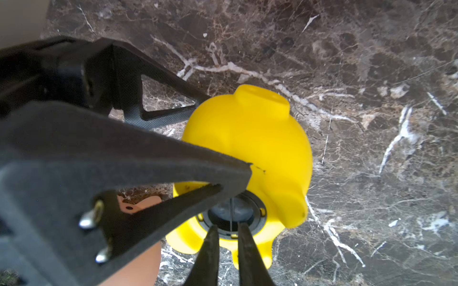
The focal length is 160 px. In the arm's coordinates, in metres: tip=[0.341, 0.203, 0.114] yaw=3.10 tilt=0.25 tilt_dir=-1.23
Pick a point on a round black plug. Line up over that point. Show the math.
Round black plug: pixel (230, 210)
Where the gripper would land: (231, 218)
Offset right in the image ≈ -0.001 m
Offset up in the image ≈ 0.007 m
Image right, in the arm's axes = (cos(yaw), sin(yaw)) = (cos(3.10), sin(3.10)) = (-0.999, 0.042)
Image up, in the arm's axes = (-sin(yaw), cos(yaw)) = (-0.042, -0.999)
Move = offset right × image right + offset up × image up = -0.001 × (-0.999, 0.042) + 0.007 × (-0.042, -0.999) = (0.001, -0.007) m
Target = tip + move = (0.341, 0.203) + (0.001, -0.007) = (0.342, 0.196) m
Distance to move = √(0.001² + (-0.007)²) = 0.007 m
Already lined up (within 0.02 m)? 0.007 < 0.02, so yes
